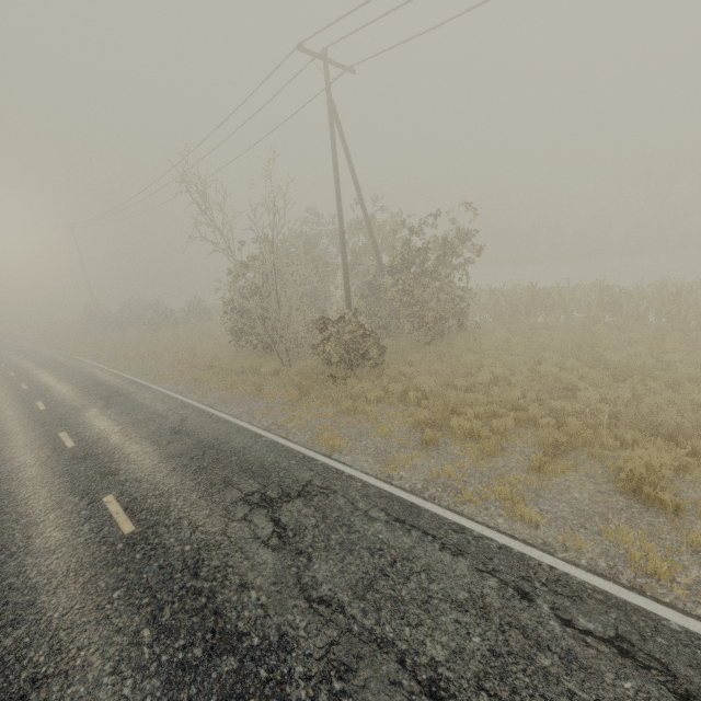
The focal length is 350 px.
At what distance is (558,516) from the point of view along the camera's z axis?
5.69 metres

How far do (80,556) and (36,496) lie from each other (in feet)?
10.9

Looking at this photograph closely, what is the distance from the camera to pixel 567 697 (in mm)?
3328

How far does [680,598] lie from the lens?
4.20 m

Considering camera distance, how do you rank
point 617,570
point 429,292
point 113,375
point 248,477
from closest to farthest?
point 617,570 → point 248,477 → point 429,292 → point 113,375

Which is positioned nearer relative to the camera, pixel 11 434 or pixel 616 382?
pixel 616 382

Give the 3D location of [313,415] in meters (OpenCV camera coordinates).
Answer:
(-1.12, 1.99, 10.68)

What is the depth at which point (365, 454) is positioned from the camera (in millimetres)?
8242

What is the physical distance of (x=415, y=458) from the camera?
760 cm

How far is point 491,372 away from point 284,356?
27.9 feet

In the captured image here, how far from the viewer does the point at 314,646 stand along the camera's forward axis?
4.06 m

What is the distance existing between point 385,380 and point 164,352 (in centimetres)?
1713

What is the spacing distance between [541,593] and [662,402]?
5992 mm

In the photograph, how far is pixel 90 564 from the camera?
5.79m

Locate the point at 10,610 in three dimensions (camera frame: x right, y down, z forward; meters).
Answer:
(-5.03, 3.84, 5.18)

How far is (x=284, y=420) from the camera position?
411 inches

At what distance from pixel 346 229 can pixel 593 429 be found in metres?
15.3

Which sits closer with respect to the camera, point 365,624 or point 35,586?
point 365,624

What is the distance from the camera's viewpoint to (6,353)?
108 feet

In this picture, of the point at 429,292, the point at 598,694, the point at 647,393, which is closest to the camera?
the point at 598,694

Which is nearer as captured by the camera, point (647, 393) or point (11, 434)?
point (647, 393)

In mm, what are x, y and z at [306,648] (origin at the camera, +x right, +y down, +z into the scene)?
(-512, 3446, 4047)
